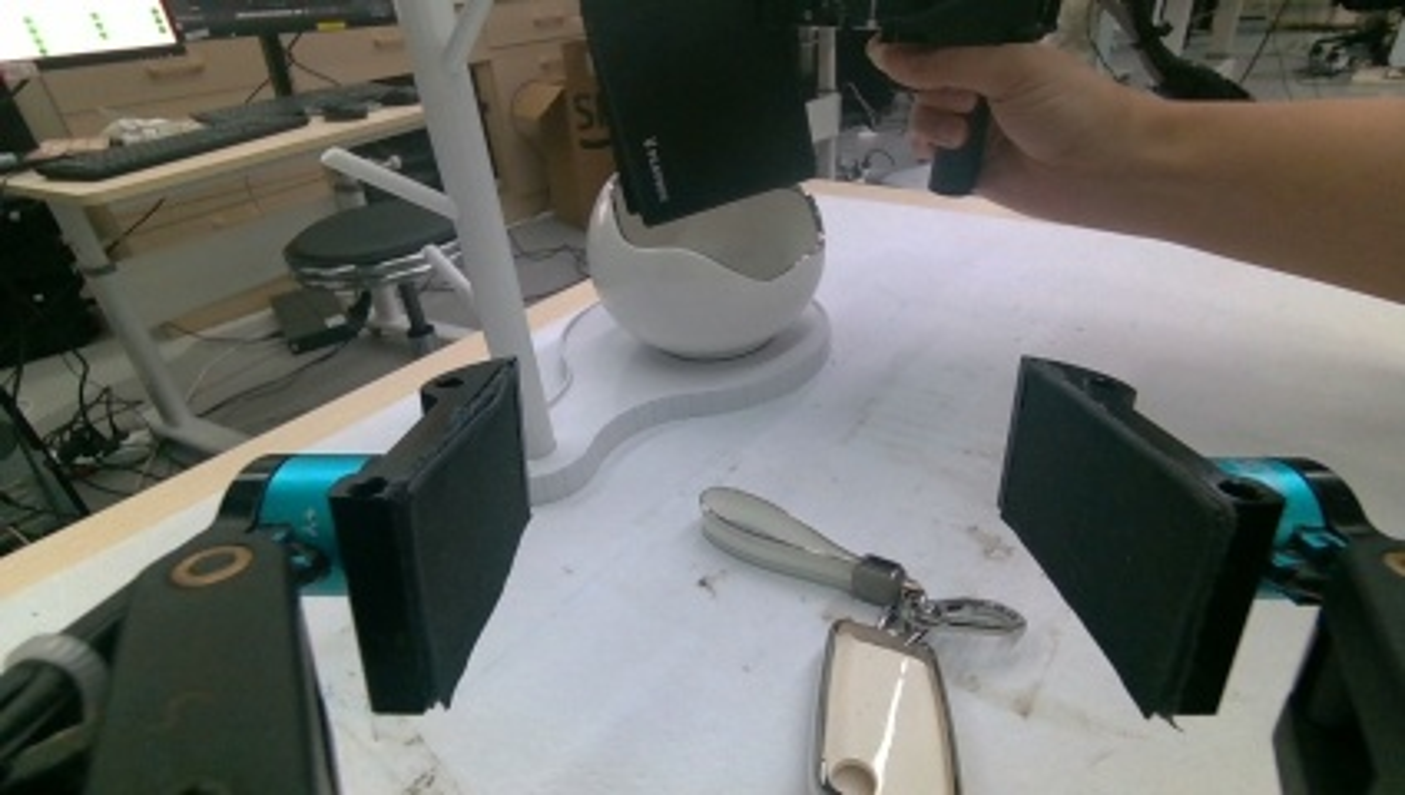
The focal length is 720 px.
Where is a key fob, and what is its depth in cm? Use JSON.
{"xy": [886, 743], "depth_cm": 20.7}
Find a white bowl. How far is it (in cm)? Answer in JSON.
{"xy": [704, 276], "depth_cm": 35.6}
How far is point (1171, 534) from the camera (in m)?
0.071
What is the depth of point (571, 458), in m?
0.341
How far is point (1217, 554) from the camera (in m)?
0.066
